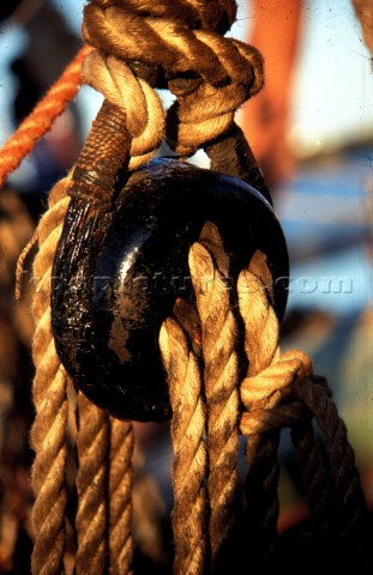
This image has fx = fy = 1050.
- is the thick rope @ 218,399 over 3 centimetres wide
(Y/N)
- N
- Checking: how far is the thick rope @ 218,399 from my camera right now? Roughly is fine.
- 58 centimetres
